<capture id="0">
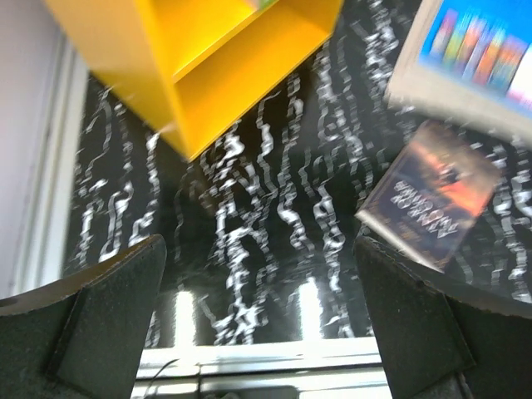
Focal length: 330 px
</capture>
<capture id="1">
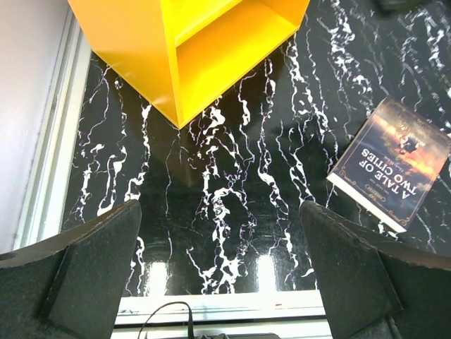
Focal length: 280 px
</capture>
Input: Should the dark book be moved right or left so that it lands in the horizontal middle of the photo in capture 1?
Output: left
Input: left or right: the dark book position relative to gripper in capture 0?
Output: right
